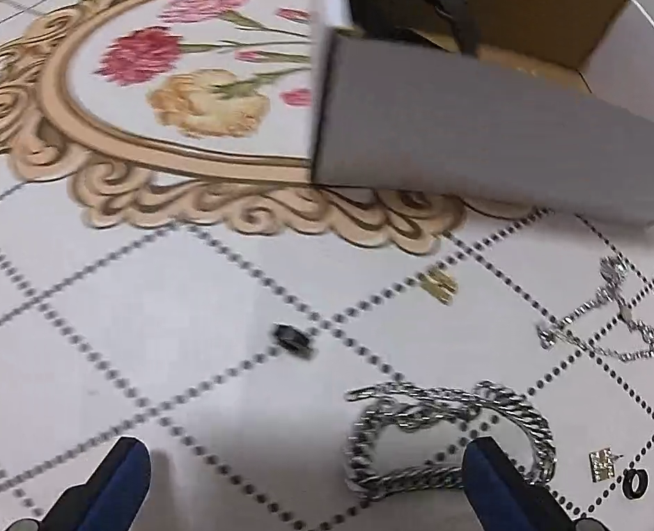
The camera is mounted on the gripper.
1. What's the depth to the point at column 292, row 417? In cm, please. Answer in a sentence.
The z-distance from the camera to the point at column 292, row 417 is 12.9 centimeters.
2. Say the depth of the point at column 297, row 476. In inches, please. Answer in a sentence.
The distance between the lens and the point at column 297, row 476 is 4.8 inches.
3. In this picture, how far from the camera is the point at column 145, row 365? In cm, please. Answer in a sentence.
The point at column 145, row 365 lies at roughly 12.9 centimeters from the camera.
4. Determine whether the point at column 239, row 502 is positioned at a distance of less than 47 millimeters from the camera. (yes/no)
No.
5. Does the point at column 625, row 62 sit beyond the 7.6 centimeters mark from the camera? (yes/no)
Yes.
